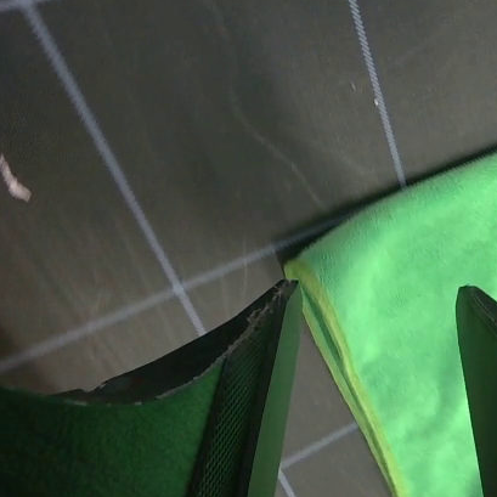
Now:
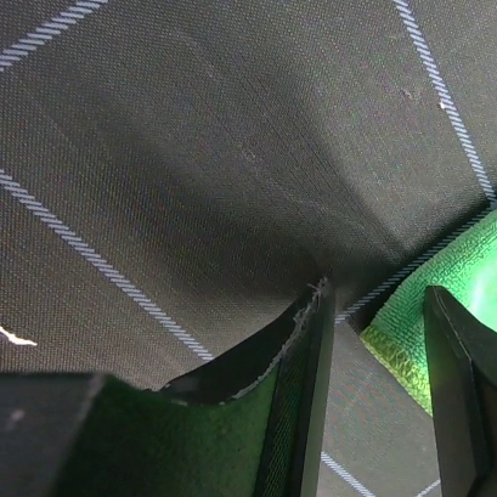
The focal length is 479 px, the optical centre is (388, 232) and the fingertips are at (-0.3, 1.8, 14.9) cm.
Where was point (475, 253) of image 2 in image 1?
[384, 221]
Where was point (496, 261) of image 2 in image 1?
[399, 232]
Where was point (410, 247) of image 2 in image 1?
[337, 203]
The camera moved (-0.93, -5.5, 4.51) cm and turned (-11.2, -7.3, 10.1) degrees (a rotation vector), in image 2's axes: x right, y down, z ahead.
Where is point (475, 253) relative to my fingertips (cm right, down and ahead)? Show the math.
Match in image 1: (384, 221)
Lens distortion: small
Without the rotation = (384, 221) rotated by (11.2, 7.3, -10.1) degrees = (435, 121)
Disparity in y = 121 - 253 = -132 px
Pixels from centre = 121 - 232 = -111 px
Depth = (focal length · move down - pixels from centre · move ahead) / disparity = (479 · (-5.5) - (-111) · 4.51) / (-132) = (-2634.5 - (-500.61)) / (-132) = -2133.89 / (-132) = 16.2 cm
Right of the camera = (x - centre x) · depth / focal length = (475 - 388) · 16.2 / 479 = 2.9 cm
Down from the camera = (y - centre y) · depth / focal length = (253 - 232) · 16.2 / 479 = 0.7 cm
From the fingertips = (right, down, depth) - fingertips = (2.9, 0.7, 16.2) - (-0.3, 1.8, 14.9) = (3.2, -1.1, 1.3) cm
Between the fingers? no
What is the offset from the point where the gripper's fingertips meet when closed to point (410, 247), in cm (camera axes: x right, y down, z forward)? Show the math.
Match in image 1: (337, 203)
Lens distortion: small
Without the rotation = (337, 203) rotated by (11.2, 7.3, -10.1) degrees = (385, 112)
Disparity in y = 112 - 247 = -135 px
Pixels from centre = 112 - 232 = -120 px
Depth = (focal length · move down - pixels from centre · move ahead) / disparity = (479 · (-5.5) - (-120) · 4.51) / (-135) = (-2634.5 - (-541.2)) / (-135) = -2093.3 / (-135) = 15.5 cm
Right of the camera = (x - centre x) · depth / focal length = (410 - 388) · 15.5 / 479 = 0.7 cm
Down from the camera = (y - centre y) · depth / focal length = (247 - 232) · 15.5 / 479 = 0.5 cm
From the fingertips = (right, down, depth) - fingertips = (0.7, 0.5, 15.5) - (-0.3, 1.8, 14.9) = (1.0, -1.3, 0.6) cm
Between the fingers? maybe
